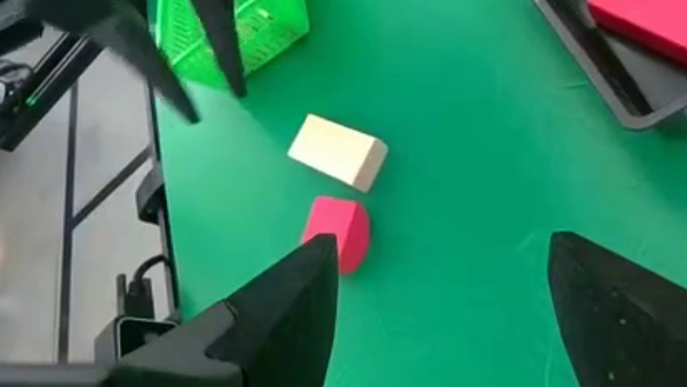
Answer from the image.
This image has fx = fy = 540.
Of the two, the tan block at (337, 150) and the point at (309, 87), which is closest to the camera?

Should be the tan block at (337, 150).

Looking at this photo, what's the depth of the point at (139, 119)? Use cm.

Estimated at 229.0 centimeters.

Quick one: depth of the point at (207, 147)? Use cm.

42.6 centimeters from the camera.

Would you say the point at (437, 339) or the point at (677, 185) is farther from the camera?

Probably the point at (437, 339).

Depth reading at the point at (674, 231)? Use cm.

It's about 20.2 centimeters away.

How far does the point at (661, 40) lie from the point of view of this shot? Use cm.

Approximately 21.1 centimeters.

